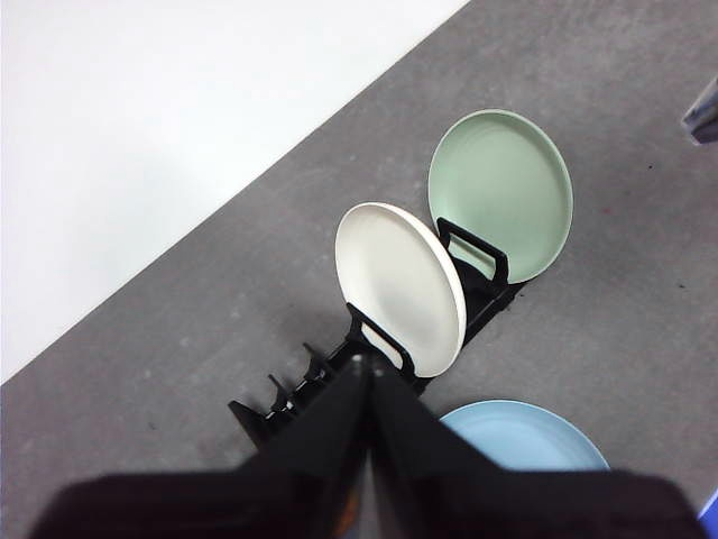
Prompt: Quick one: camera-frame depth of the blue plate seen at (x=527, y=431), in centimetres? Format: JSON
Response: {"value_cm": 51.7}

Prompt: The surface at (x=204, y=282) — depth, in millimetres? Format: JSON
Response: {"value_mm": 796}

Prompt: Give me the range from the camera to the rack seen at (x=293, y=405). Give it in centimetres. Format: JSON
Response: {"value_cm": 59.0}

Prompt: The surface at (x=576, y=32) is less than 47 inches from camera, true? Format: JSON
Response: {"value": true}

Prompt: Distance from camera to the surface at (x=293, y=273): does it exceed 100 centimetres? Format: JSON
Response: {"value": false}

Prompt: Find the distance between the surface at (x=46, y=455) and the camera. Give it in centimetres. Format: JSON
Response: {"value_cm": 68.4}

